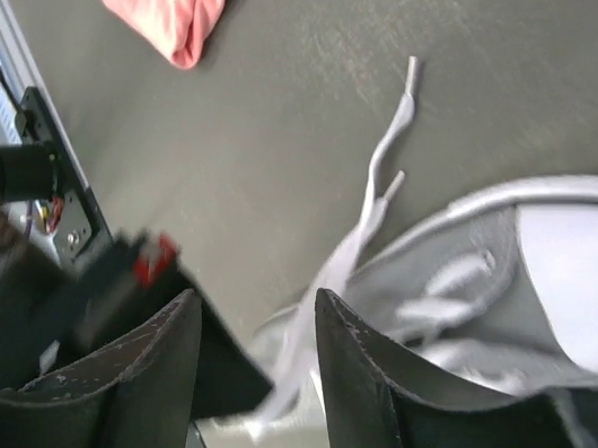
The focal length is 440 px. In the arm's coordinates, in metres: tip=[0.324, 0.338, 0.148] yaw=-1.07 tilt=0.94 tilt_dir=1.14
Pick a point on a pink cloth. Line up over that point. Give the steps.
Pink cloth: pixel (172, 3)
Where the gripper would land: (389, 252)
Gap right in the picture: about -0.159 m
Gap up in the picture: about 0.152 m
Picture right, in the arm's axes = (cos(yaw), sin(yaw)) = (cos(-1.07), sin(-1.07)) = (0.480, -0.877)
Picture up, in the arm's axes = (-sin(yaw), cos(yaw)) = (0.877, 0.480)
Move = gap right * picture right + gap up * picture up = -0.159 * (0.480, -0.877) + 0.152 * (0.877, 0.480) = (0.057, 0.212) m
New position = tip + move = (0.324, 0.338) + (0.057, 0.212) = (0.381, 0.550) m
Length of the move = sqrt(0.057^2 + 0.212^2) = 0.220 m
Lined up already (within 0.02 m)? 0.220 >= 0.02, so no
